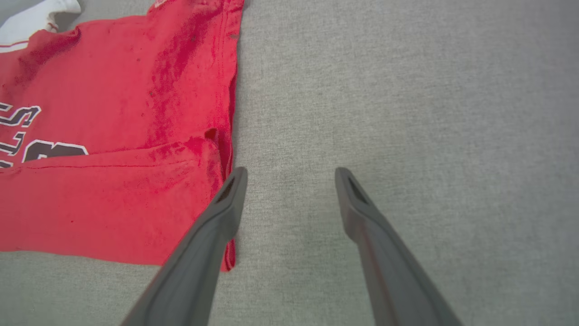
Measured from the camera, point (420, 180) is one hundred forty-seven millimetres away.
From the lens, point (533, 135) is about one hundred forty-two millimetres away.
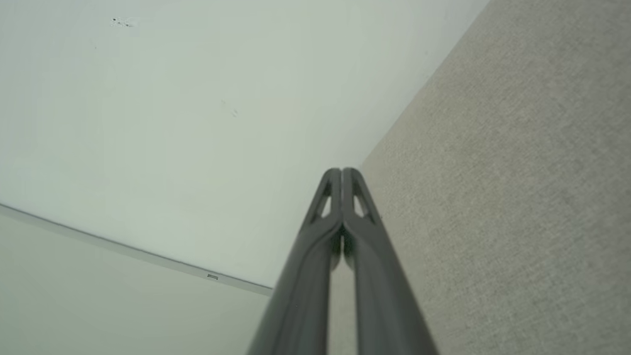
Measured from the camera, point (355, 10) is five hundred twelve millimetres away.
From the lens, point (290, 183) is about eight hundred seven millimetres away.
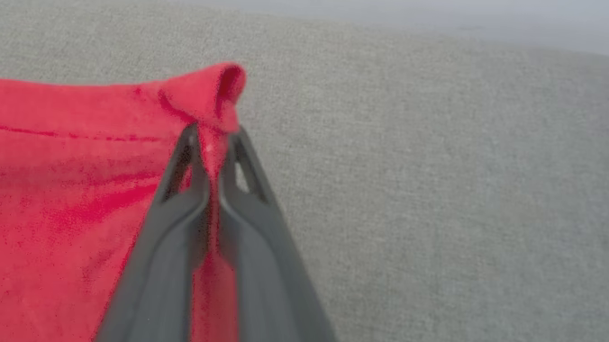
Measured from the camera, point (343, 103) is three hundred millimetres away.
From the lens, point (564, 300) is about two hundred fifty-five millimetres away.
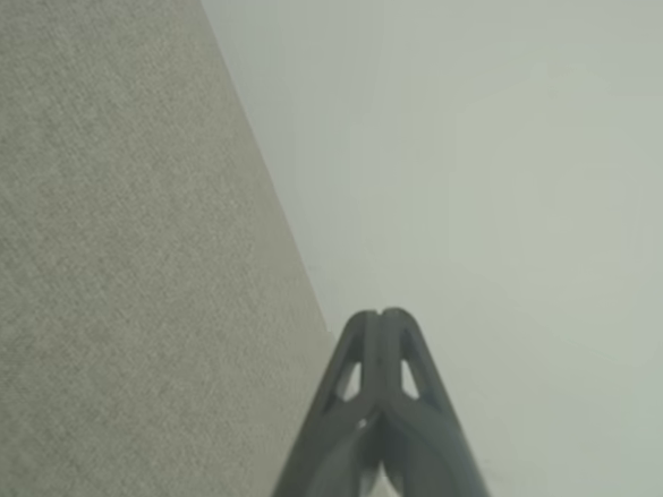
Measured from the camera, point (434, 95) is five hundred seventy-four millimetres away.
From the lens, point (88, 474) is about one hundred ninety-nine millimetres away.
